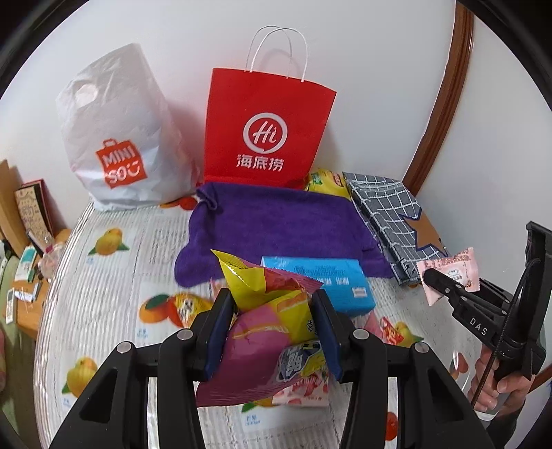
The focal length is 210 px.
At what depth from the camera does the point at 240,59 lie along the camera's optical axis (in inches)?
12.96

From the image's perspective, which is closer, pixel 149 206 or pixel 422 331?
pixel 422 331

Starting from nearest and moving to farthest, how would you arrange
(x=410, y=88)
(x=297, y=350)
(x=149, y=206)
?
(x=297, y=350)
(x=149, y=206)
(x=410, y=88)

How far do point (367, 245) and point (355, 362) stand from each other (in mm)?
367

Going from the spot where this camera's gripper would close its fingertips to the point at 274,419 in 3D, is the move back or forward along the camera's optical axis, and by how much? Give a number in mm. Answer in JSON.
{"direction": "forward", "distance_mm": 48}

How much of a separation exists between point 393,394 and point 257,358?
28.4 cm

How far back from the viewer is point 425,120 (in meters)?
0.494

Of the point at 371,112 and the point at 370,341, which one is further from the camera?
the point at 371,112

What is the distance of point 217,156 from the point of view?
1.258ft

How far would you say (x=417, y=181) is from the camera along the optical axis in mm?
623

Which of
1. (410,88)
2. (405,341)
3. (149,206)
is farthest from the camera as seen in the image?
(410,88)

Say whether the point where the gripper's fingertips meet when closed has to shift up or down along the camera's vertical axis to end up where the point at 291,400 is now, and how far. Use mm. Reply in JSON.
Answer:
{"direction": "down", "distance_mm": 152}

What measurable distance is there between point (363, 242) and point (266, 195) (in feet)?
0.746

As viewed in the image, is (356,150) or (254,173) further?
(356,150)

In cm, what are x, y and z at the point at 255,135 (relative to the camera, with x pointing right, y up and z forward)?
(-3.1, 19.6, 36.6)

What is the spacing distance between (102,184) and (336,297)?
0.443 metres

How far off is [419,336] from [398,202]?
1.268 feet

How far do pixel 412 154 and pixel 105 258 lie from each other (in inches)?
35.96

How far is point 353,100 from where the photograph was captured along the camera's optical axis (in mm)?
442

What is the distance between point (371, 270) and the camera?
0.359 metres

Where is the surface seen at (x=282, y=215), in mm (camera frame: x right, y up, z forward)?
(21, 50, 440)

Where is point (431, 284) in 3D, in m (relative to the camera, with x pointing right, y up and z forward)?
(0.167, -0.046, 0.173)

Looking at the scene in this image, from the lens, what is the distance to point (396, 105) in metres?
0.457

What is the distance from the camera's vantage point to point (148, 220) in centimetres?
35.4

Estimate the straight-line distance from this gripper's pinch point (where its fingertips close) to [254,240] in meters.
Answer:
0.247

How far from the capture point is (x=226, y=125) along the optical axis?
13.37 inches

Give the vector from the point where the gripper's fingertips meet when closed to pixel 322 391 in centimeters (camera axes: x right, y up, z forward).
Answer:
(6.2, -14.9, 7.4)
